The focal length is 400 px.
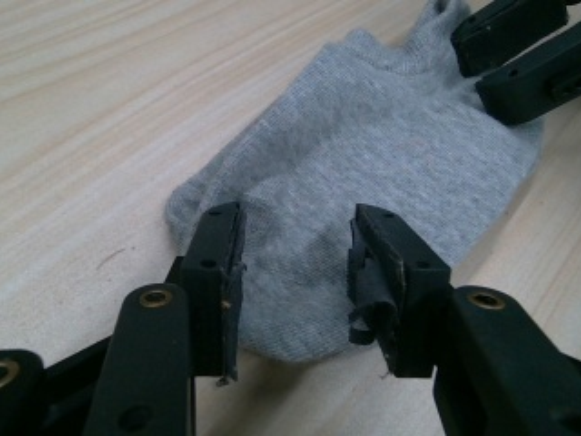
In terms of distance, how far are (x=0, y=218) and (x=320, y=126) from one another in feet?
0.331

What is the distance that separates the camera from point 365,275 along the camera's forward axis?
0.275 feet

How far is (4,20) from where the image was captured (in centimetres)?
14.9

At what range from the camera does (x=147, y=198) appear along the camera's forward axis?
124 mm

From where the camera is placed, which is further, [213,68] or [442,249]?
[213,68]

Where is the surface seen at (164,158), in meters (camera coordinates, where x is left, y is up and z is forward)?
(0.043, 0.020, 0.132)

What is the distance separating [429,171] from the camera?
0.138 m

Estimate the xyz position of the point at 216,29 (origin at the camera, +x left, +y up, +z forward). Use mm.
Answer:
(32, 82, 169)

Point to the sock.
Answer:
(362, 155)

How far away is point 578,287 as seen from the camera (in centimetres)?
13.9

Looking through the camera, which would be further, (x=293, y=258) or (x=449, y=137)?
(x=449, y=137)

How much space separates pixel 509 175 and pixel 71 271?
0.152m

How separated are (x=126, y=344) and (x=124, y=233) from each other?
2.66 inches

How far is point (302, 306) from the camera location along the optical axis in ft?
0.322

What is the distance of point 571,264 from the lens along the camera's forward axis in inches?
5.66

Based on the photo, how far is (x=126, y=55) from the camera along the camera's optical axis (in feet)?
0.498

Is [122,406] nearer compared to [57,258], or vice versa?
[122,406]
